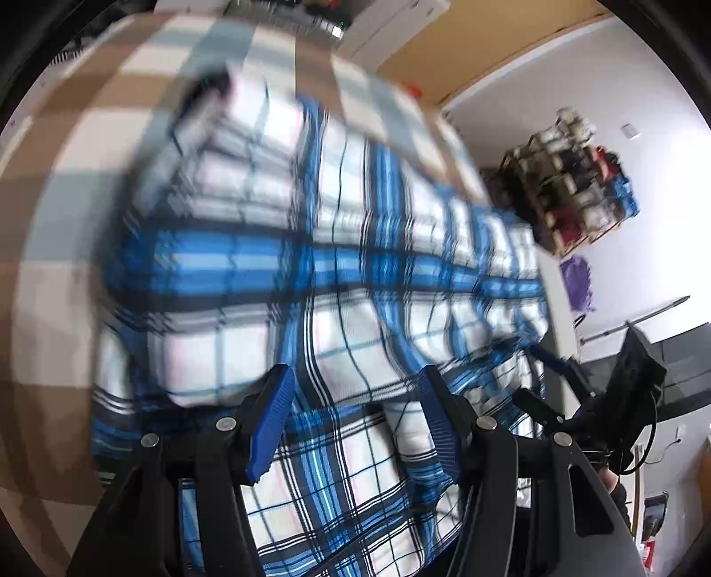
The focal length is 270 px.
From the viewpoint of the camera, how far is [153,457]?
0.170 ft

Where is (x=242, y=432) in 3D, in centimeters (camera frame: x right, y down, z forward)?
(-3.3, 3.8, 7.0)

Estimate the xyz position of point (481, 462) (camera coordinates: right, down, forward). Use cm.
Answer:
(3.4, 4.3, 6.0)

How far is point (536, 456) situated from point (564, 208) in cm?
139.7

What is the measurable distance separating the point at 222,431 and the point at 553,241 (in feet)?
4.605

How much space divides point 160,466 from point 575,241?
1.459 metres

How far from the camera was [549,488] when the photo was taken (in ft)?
0.151

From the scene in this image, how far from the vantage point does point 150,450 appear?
0.177 feet

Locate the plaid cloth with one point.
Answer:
(338,275)

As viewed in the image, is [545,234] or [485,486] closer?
[485,486]

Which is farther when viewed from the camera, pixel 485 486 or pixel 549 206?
pixel 549 206

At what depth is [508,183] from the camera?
47.69 inches

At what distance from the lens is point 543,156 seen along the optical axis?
38.94 inches

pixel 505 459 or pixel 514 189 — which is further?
pixel 514 189

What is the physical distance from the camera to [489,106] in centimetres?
131.7

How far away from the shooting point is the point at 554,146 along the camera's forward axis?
2.893 feet

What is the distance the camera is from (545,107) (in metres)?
1.023

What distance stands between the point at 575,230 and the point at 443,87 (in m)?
1.353
